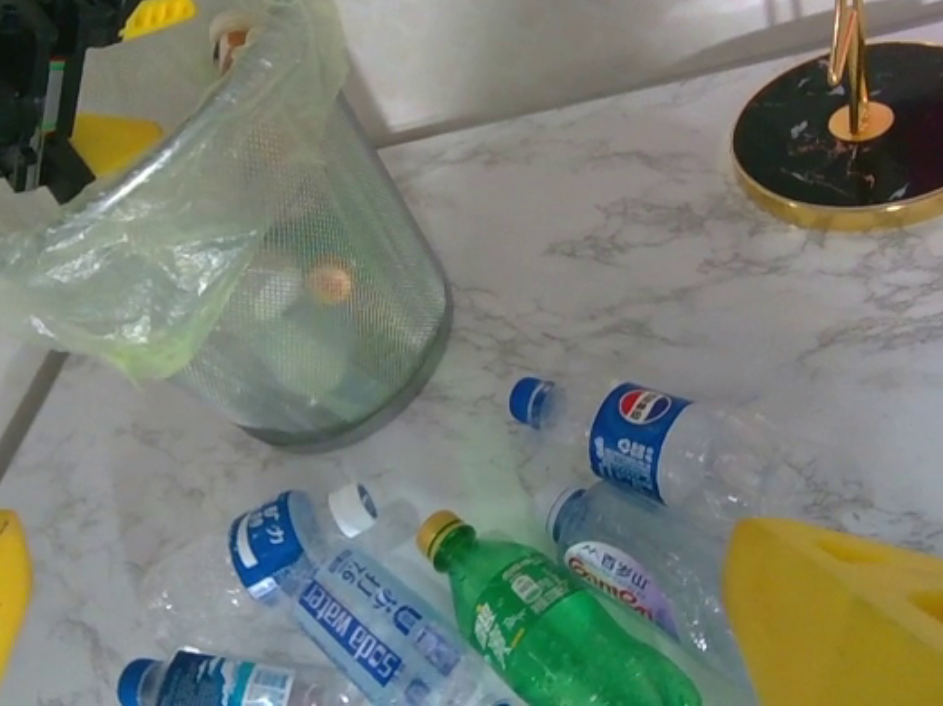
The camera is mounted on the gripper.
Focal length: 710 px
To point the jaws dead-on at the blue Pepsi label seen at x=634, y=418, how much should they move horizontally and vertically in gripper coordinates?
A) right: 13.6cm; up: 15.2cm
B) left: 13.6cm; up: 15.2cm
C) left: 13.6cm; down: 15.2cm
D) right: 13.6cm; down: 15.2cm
D
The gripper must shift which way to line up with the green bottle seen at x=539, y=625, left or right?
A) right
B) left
A
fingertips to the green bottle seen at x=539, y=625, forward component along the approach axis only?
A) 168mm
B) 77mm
A
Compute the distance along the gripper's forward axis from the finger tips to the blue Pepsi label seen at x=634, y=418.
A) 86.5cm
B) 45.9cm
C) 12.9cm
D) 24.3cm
D
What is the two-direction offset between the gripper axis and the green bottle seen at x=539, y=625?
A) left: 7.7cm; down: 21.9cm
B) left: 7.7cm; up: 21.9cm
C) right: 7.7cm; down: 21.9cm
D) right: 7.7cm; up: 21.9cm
C
